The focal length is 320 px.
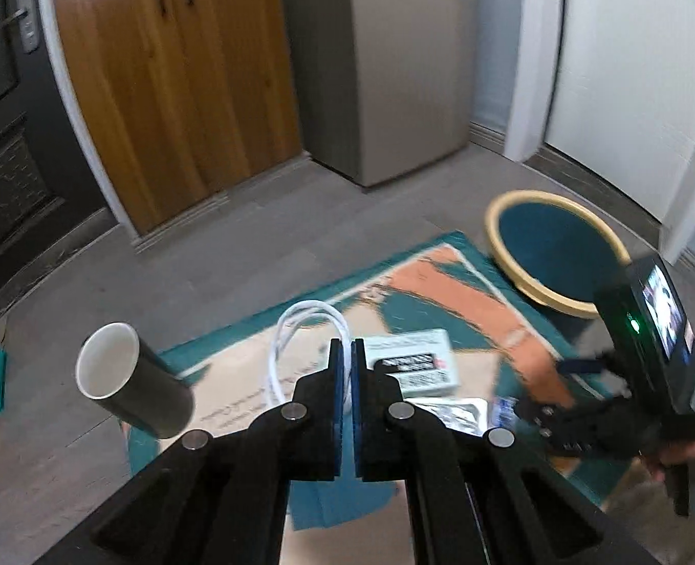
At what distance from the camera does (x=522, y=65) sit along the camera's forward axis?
78.9 cm

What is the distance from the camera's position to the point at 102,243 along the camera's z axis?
0.911 meters

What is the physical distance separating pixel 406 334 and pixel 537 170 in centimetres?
110.3

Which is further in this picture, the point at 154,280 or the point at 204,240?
the point at 204,240

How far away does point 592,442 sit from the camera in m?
0.132

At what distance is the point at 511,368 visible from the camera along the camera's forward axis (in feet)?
0.989

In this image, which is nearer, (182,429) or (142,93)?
(182,429)

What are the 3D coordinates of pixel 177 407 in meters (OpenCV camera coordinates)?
(-0.173, 0.129, 0.270)

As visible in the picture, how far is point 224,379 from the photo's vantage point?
1.047ft

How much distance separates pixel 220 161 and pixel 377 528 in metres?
0.903

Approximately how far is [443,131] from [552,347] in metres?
0.890

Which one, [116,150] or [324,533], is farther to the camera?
[116,150]

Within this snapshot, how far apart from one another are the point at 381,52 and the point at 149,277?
2.846 ft

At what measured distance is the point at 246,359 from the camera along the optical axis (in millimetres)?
333

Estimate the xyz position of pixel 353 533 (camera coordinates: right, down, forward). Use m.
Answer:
(0.005, 0.221, 0.212)

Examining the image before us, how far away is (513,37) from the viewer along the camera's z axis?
74.4cm

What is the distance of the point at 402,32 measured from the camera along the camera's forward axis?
2.032 ft
